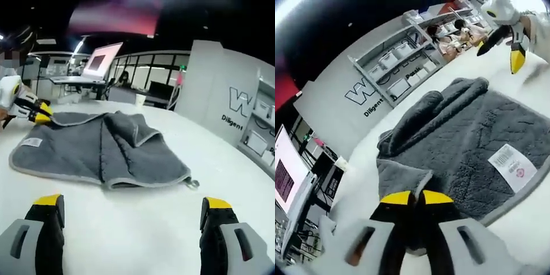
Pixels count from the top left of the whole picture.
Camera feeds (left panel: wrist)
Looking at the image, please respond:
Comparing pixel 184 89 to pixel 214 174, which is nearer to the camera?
pixel 214 174

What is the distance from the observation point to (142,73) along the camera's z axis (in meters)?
4.511

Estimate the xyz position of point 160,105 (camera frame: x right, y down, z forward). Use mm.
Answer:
(548, -777, 2810)

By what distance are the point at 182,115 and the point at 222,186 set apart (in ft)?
8.851

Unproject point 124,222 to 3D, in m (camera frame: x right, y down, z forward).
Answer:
(-0.014, 0.106, 0.125)

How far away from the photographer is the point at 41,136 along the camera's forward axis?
0.725ft

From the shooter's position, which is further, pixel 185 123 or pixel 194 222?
pixel 185 123

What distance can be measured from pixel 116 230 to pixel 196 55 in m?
3.276

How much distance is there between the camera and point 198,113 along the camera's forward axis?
8.065 feet

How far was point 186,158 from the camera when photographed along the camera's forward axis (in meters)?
0.327

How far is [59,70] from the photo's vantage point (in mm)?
4313

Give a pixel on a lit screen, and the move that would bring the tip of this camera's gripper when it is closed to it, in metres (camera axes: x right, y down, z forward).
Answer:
(102, 57), offset (-0.200, -0.543, 0.464)

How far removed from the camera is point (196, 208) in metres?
0.167

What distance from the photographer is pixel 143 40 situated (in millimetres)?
3429

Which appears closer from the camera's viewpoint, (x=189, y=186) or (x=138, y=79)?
(x=189, y=186)

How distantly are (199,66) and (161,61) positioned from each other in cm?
194.5

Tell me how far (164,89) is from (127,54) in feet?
11.161

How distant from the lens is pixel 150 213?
145mm
